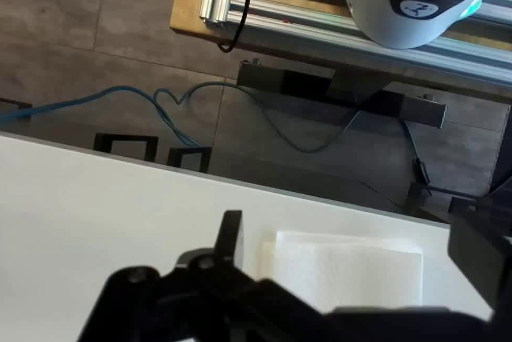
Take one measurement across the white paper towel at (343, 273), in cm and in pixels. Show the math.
Physical size ~ 17.4 cm
Edge pixels: (258, 268), (421, 279)
Size in pixels = sqrt((421 - 258)**2 + (279 - 268)**2) = 163 px
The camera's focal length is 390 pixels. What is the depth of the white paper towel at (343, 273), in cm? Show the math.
Depth = focal length * physical size / size in pixels = 390 * 17.4 / 163 = 41.6 cm
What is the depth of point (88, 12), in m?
1.280
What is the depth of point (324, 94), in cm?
115.2
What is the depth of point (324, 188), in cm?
126.6
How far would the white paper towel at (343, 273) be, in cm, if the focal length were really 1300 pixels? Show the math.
Depth = focal length * physical size / size in pixels = 1300 * 17.4 / 163 = 138.8 cm
